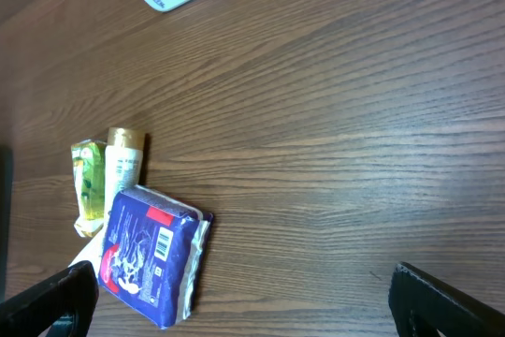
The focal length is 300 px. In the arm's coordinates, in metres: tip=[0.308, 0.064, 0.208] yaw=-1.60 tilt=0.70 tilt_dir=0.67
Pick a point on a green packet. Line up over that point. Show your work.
Green packet: at (89, 149)
Where the gripper would land: (351, 221)
Gap right in the picture ≈ -0.342 m
Gap up in the picture ≈ 0.087 m
Picture right, in the arm's axes = (cos(yaw), sin(yaw)) = (cos(-1.60), sin(-1.60)) = (-0.029, -1.000)
Picture up, in the arm's axes = (-sin(yaw), cos(yaw)) = (1.000, -0.029)
Move = gap right × picture right + gap up × picture up = -0.342 × (-0.029, -1.000) + 0.087 × (1.000, -0.029) = (0.097, 0.339) m
Goal = tip + move = (0.308, 0.064) + (0.097, 0.339) = (0.405, 0.403) m
Length of the move = √(0.097² + 0.339²) = 0.353 m
Lined up to begin with (within 0.02 m)? 0.353 ≥ 0.02, so no
